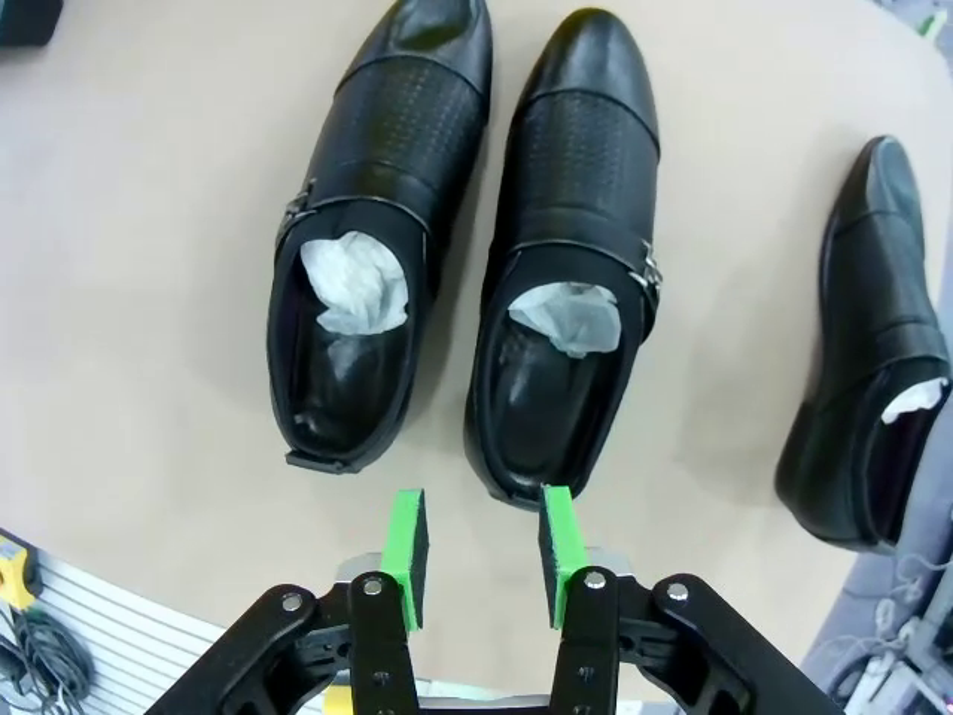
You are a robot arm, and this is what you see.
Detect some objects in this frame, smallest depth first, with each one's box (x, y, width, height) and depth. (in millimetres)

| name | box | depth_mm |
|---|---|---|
| black leather shoe | [466, 9, 194, 499] | 227 |
| black leather shoe | [267, 0, 224, 472] | 227 |
| white tissue paper | [299, 231, 109, 104] | 239 |
| white tissue paper | [882, 378, 65, 47] | 241 |
| black leather shoe | [776, 137, 174, 414] | 256 |
| white tissue paper | [508, 282, 113, 77] | 261 |

